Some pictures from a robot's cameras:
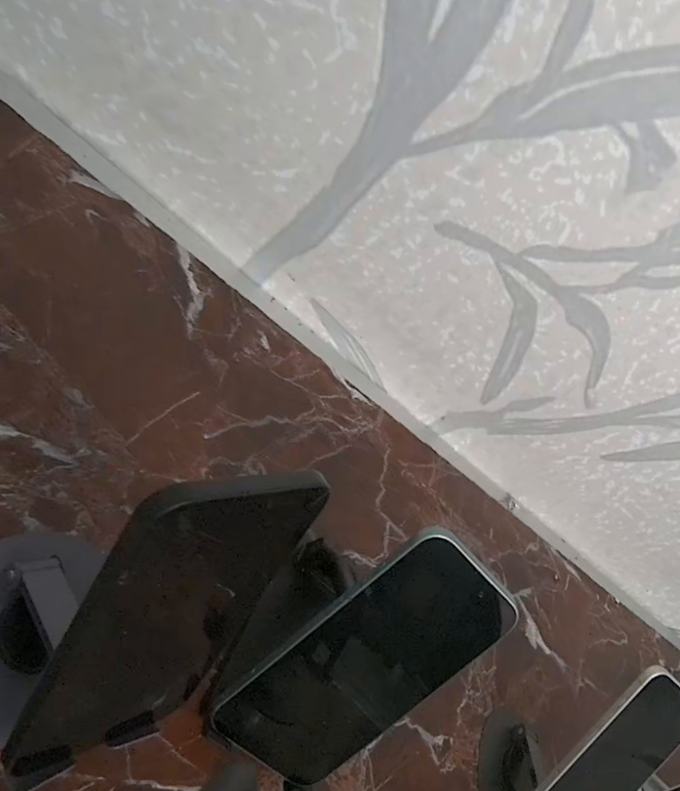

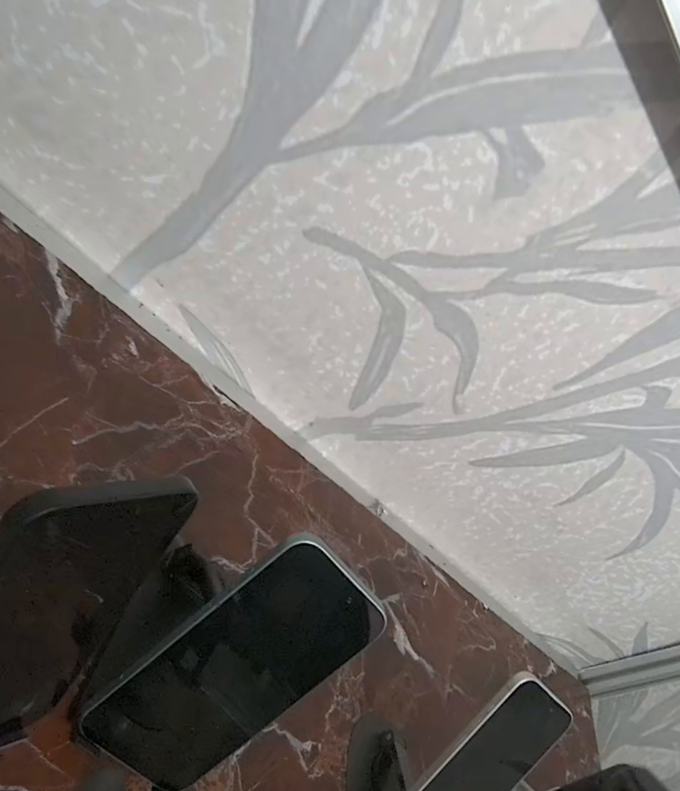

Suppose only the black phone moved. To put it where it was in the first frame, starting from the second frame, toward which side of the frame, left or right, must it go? right
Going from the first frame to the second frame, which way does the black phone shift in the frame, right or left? left
